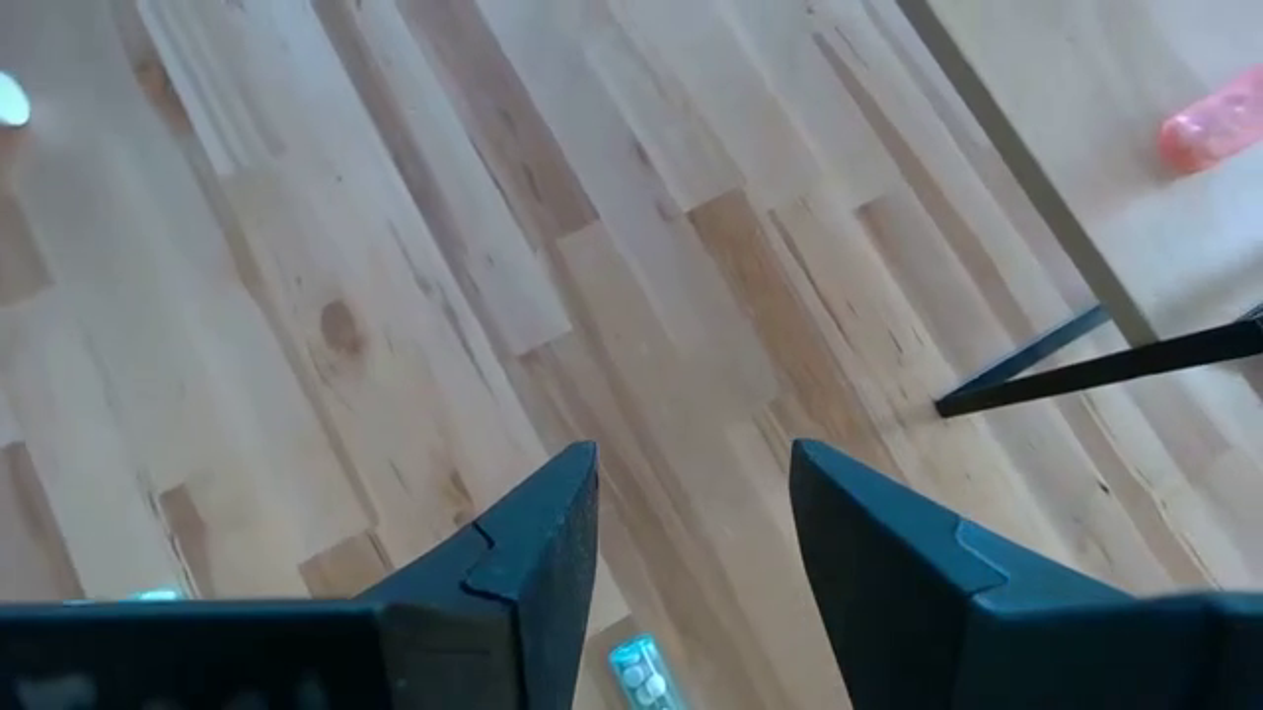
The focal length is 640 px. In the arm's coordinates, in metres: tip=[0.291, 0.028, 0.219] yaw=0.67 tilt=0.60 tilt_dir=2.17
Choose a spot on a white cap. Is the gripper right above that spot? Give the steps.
White cap: pixel (14, 105)
Spot straight below the gripper: (642, 494)
Gap right in the image ≈ -0.336 m
Gap up in the image ≈ 0.200 m
Image right, in the arm's axes = (cos(yaw), sin(yaw)) = (cos(0.67), sin(0.67)) = (0.784, 0.621)
Image up, in the arm's axes = (-sin(yaw), cos(yaw)) = (-0.621, 0.784)
Move = gap right * image right + gap up * image up = -0.336 * (0.784, 0.621) + 0.200 * (-0.621, 0.784) = (-0.388, -0.052) m
New position = tip + move = (0.291, 0.028) + (-0.388, -0.052) = (-0.097, -0.024) m
Distance to move = sqrt((-0.388)^2 + (-0.052)^2) = 0.391 m
Lined up (within 0.02 m)? 0.391 >= 0.02, so no
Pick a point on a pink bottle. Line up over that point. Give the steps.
Pink bottle: pixel (1212, 129)
Spot straight below the gripper: (642, 494)
Gap right in the image ≈ 0.195 m
Gap up in the image ≈ 0.122 m
Image right, in the arm's axes = (cos(yaw), sin(yaw)) = (cos(0.67), sin(0.67)) = (0.784, 0.621)
Image up, in the arm's axes = (-sin(yaw), cos(yaw)) = (-0.621, 0.784)
Move = gap right * image right + gap up * image up = 0.195 * (0.784, 0.621) + 0.122 * (-0.621, 0.784) = (0.077, 0.217) m
New position = tip + move = (0.291, 0.028) + (0.077, 0.217) = (0.368, 0.245) m
Distance to move = sqrt(0.077^2 + 0.217^2) = 0.230 m
Lined up before the move (within 0.02 m)? 0.230 >= 0.02, so no
